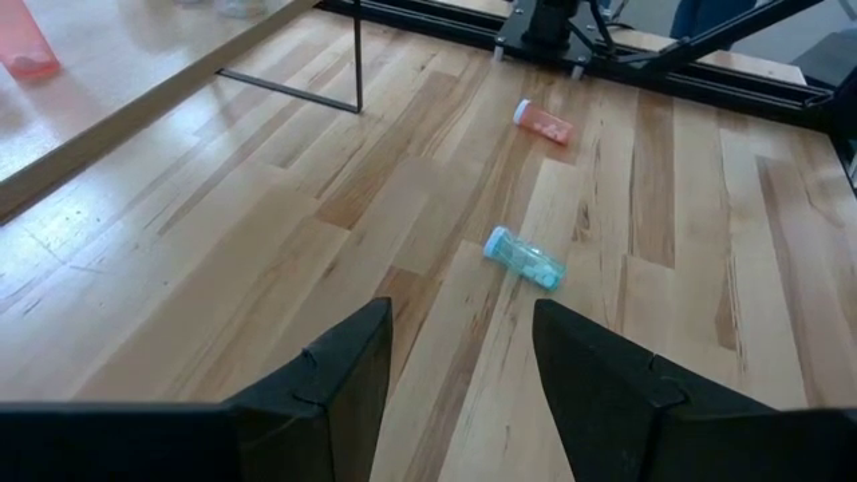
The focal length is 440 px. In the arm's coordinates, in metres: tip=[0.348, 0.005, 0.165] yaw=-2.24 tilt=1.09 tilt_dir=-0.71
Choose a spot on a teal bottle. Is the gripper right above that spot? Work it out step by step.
Teal bottle: at (526, 259)
Going straight down, the gripper lands: below the picture
Error right in the picture ≈ 0.074 m
Error up in the picture ≈ 0.159 m
Picture right, in the arm's axes = (cos(yaw), sin(yaw)) = (cos(-2.24), sin(-2.24)) = (-0.620, -0.784)
Picture up, in the arm's axes = (-sin(yaw), cos(yaw)) = (0.784, -0.620)
Move = error right × picture right + error up × picture up = 0.074 × (-0.620, -0.784) + 0.159 × (0.784, -0.620) = (0.079, -0.157) m
New position = tip + move = (0.348, 0.005) + (0.079, -0.157) = (0.427, -0.152) m
Length of the move = √(0.079² + (-0.157)²) = 0.176 m
Lined up (within 0.02 m)? 0.176 ≥ 0.02, so no
